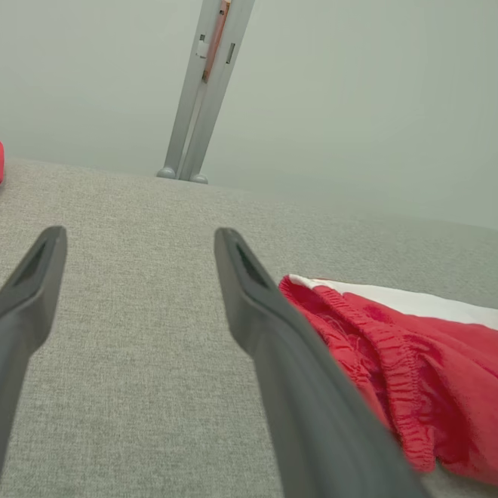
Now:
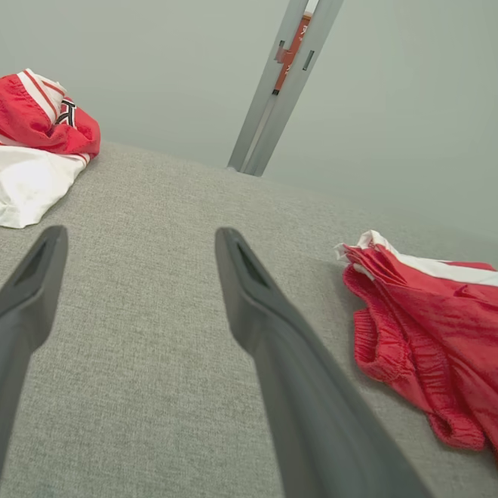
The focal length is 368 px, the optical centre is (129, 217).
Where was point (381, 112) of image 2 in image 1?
[306, 100]
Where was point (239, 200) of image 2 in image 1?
[164, 215]
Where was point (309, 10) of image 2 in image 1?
[225, 3]
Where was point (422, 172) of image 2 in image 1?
[351, 154]
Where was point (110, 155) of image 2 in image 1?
[20, 178]
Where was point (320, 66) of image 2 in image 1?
[242, 59]
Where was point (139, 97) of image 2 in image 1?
[63, 105]
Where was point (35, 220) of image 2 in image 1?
out of view
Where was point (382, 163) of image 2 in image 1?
[313, 149]
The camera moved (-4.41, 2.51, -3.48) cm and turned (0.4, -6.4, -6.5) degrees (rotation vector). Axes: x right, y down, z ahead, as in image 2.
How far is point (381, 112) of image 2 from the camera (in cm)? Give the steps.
Same point in image 1: (306, 100)
Lens distortion: small
Corrected for the turn = (306, 100) rotated by (-0.4, 6.4, 6.5) degrees = (372, 120)
Disparity in x = 372 - 381 = -9 px, too small to triangulate
Estimated depth ≈ 69.4 cm
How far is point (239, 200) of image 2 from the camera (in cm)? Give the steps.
Same point in image 1: (164, 215)
Lens distortion: small
Corrected for the turn = (164, 215) rotated by (-0.4, 6.4, 6.5) degrees = (206, 224)
Disparity in x = 206 - 239 = -33 px
Pixels from centre = 206 - 129 = 77 px
Depth = (focal length × move right - pixels from centre × move ahead) / disparity = (368 × (-4.41) - 77 × (-3.48)) / (-33) = (-1622.88 - (-267.96)) / (-33) = -1354.92 / (-33) = 41.1 cm
